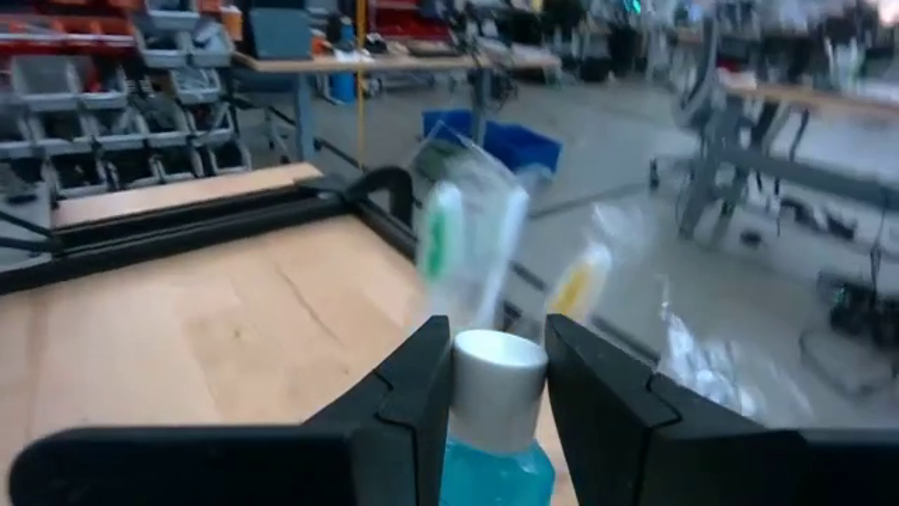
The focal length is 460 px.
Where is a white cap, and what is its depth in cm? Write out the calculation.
Location: (500, 360)
Endpoints: (484, 450), (503, 333)
Apparent size = √((503 − 484)² + (450 − 333)²) = 119 px
Physical size ≈ 2.5 cm
Distance from the camera = focal length × physical size ÷ apparent size = 460 × 2.5 ÷ 119 = 9.7 cm
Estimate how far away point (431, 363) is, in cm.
7.8
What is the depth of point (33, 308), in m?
0.354
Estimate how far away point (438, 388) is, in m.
0.077
